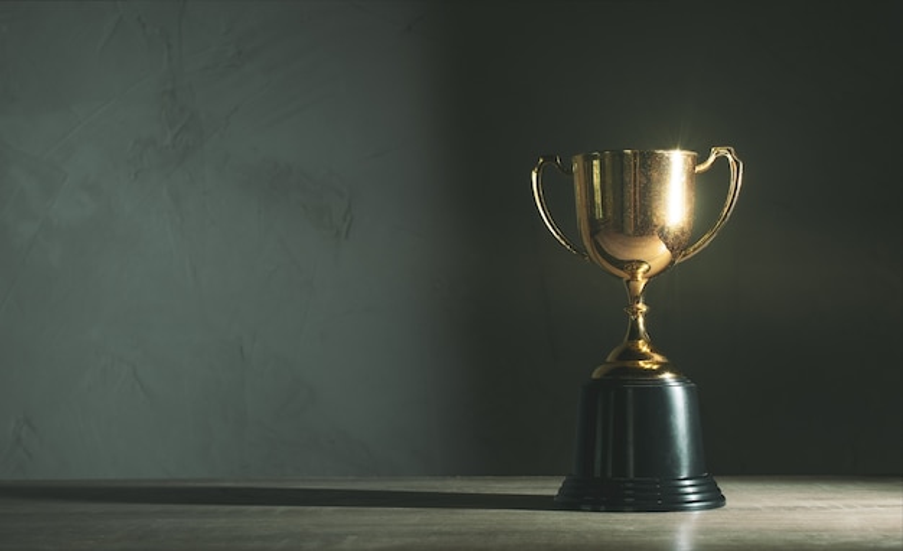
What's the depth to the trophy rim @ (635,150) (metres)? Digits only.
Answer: 1.5
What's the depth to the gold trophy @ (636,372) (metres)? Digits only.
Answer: 1.4
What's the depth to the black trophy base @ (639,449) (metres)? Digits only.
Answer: 1.4
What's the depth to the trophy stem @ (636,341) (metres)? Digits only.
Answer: 1.5
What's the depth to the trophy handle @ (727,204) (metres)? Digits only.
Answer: 1.5
